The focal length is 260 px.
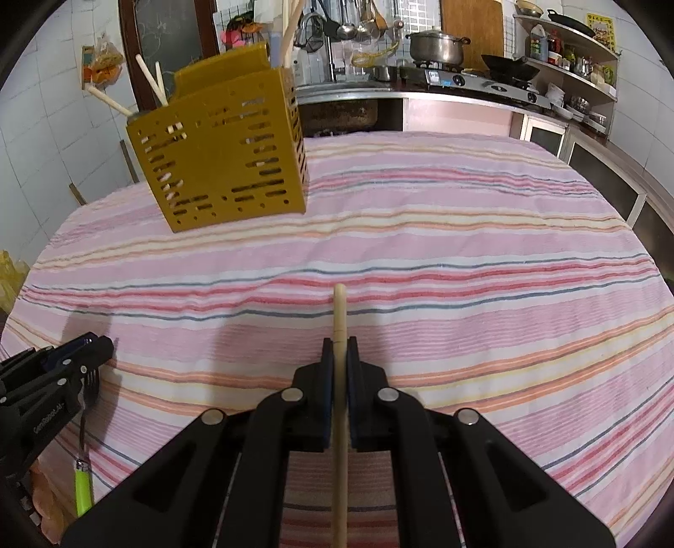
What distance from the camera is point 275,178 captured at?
0.206 m

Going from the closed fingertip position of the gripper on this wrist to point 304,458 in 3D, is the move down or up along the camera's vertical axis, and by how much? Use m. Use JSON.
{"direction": "down", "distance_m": 0.047}

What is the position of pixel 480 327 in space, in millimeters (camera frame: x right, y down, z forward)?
(83, 30, 133)

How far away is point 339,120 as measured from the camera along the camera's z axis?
0.887m

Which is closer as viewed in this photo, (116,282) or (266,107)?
(266,107)

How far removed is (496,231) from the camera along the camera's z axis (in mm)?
184

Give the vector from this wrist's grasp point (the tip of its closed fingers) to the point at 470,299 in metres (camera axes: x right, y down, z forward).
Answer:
(0.081, -0.022, 0.017)

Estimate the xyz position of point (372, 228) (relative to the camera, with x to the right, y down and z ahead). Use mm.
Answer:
(27, -37, 197)

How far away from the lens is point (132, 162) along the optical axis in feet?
4.116

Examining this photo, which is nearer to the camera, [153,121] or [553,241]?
[153,121]

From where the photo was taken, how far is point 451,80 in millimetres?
734

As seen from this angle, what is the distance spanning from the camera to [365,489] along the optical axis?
8.5 centimetres

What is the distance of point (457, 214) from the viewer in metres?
0.202

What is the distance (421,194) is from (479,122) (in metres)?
1.011

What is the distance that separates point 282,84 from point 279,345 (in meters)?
0.180

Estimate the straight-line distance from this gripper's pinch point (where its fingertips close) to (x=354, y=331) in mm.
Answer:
16

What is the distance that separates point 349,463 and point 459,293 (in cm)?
11.6

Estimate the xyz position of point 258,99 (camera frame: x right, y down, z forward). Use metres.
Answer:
(-0.060, -0.132, 0.155)

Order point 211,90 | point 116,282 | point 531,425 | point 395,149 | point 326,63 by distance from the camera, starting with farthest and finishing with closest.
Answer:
point 326,63, point 395,149, point 116,282, point 211,90, point 531,425

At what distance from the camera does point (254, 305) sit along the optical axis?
15.8 cm

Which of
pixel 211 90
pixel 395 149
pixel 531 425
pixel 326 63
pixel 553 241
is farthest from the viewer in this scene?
pixel 326 63

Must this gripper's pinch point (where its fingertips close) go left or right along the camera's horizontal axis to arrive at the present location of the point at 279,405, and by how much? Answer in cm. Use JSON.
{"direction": "left", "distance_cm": 1.9}

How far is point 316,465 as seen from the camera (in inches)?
3.76

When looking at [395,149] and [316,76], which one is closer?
[395,149]

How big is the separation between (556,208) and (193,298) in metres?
0.358

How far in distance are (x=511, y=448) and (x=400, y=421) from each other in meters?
0.035

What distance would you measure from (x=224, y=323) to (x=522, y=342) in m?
0.184
